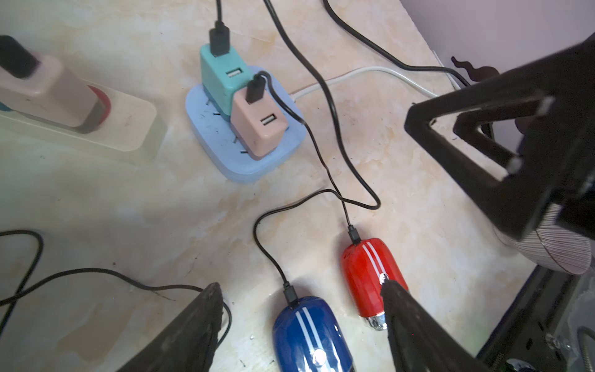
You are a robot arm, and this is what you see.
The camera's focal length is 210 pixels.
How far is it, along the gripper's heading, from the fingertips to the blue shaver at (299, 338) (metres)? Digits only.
0.027
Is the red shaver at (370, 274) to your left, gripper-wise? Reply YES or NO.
NO
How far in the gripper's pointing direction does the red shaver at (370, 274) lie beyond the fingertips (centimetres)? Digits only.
7.1
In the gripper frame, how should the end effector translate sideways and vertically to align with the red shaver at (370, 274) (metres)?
0.065 right, 0.070 down
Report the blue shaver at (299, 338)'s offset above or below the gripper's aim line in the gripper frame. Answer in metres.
0.083 down
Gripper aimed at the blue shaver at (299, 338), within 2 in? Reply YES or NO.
NO
